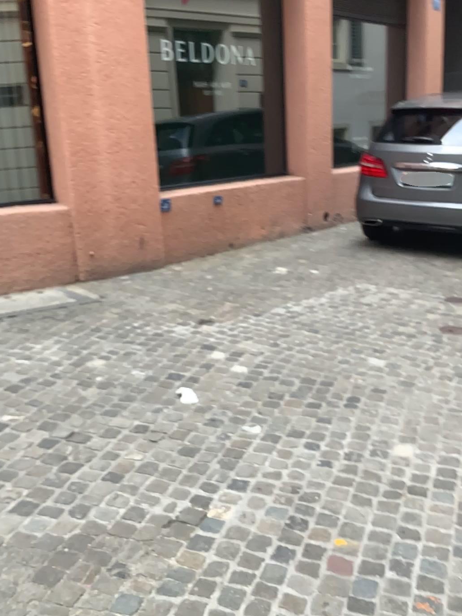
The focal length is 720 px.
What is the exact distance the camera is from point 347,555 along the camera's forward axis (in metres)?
2.56

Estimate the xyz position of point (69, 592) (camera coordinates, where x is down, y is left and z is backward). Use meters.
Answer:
(0.92, 0.52, -2.32)

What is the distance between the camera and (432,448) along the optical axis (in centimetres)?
339

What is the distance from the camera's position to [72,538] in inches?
102

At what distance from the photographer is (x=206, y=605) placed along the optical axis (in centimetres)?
228

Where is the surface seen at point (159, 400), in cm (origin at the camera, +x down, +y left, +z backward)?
(49, 38, -379)

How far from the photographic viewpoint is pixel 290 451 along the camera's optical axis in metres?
3.32

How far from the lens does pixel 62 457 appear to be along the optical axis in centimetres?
316

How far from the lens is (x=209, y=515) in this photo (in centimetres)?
279

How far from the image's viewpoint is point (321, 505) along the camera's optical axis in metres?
2.89

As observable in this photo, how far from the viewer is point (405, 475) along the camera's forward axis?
3135 mm
